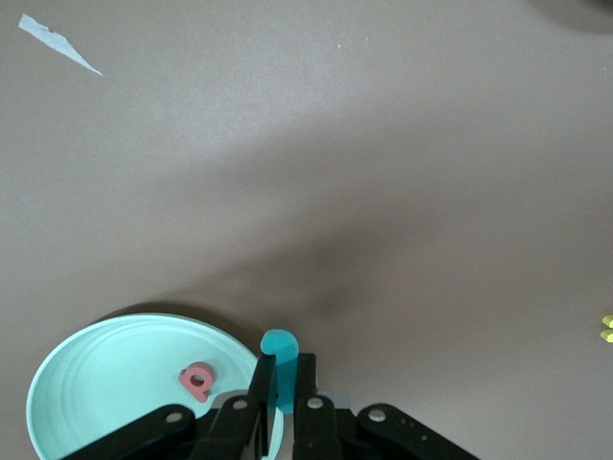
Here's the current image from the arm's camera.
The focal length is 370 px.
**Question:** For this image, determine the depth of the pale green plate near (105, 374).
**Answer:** About 0.302 m.

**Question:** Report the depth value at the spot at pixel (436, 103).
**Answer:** Close to 0.267 m.

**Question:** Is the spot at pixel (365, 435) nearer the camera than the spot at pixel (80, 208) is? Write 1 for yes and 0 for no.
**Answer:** 1

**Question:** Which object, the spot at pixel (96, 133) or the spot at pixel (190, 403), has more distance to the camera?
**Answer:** The farther one is the spot at pixel (190, 403).

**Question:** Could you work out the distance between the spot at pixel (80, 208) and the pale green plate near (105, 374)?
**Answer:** Close to 0.138 m.

